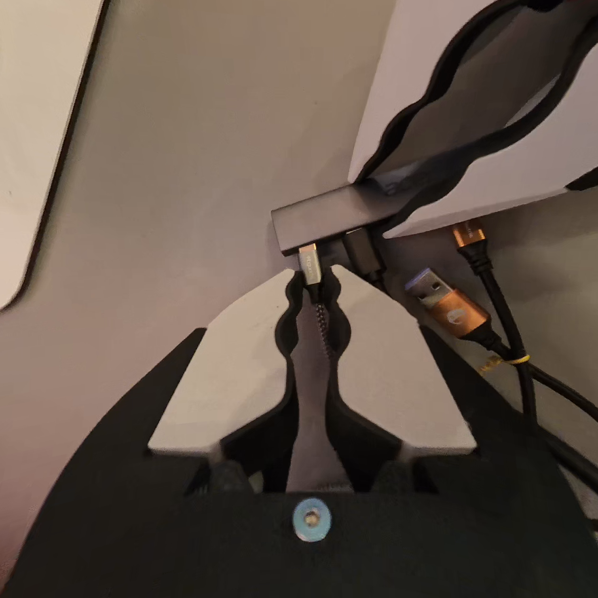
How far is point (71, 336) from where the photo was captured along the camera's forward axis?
0.549ft

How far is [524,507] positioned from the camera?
52mm

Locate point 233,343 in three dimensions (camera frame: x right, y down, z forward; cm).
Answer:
(-1.8, 1.2, 8.8)

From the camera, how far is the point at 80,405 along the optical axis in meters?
0.17

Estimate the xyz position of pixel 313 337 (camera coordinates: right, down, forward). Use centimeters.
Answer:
(0.8, 1.9, 15.3)

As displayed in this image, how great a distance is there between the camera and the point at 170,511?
0.05 m

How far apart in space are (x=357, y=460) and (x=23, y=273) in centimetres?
18.0

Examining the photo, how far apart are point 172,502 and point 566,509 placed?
0.218 feet

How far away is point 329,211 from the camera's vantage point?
13.5cm

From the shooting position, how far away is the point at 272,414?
6.9 cm

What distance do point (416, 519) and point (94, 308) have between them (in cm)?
16.9

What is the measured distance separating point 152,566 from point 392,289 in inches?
5.02

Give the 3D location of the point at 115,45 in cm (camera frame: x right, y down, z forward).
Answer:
(-8.3, -11.5, 15.0)

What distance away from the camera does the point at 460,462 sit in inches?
2.32

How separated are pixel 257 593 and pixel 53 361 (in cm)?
17.5

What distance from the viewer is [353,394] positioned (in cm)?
7.3

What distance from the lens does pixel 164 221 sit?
156 mm

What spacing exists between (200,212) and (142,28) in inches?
3.34
